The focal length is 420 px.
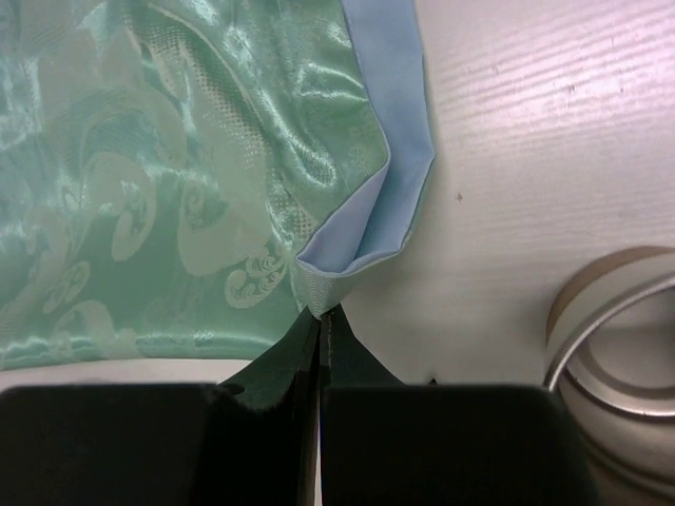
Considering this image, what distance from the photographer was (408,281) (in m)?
0.183

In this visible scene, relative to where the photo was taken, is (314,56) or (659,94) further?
(314,56)

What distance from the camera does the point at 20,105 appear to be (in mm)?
264

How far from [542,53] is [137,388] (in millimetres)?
177

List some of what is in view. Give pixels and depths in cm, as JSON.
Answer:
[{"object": "cloth", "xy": [179, 159], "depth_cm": 21.5}]

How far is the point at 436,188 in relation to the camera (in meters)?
0.175

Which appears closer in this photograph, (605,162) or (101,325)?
(605,162)

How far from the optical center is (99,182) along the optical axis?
0.246 metres

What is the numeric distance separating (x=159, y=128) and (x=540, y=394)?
0.748 ft

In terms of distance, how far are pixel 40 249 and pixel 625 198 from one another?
337mm

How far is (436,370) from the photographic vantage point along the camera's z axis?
0.187 m

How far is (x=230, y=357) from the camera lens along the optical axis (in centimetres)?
21.9

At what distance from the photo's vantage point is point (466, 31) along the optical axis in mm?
165

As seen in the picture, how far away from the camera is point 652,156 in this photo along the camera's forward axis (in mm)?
147

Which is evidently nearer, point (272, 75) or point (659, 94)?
point (659, 94)

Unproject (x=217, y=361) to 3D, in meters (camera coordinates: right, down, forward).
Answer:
(-0.066, 0.057, 0.225)

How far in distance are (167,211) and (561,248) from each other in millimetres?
192

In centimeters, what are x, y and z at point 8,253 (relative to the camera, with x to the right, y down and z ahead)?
(-23.8, -0.2, 29.6)
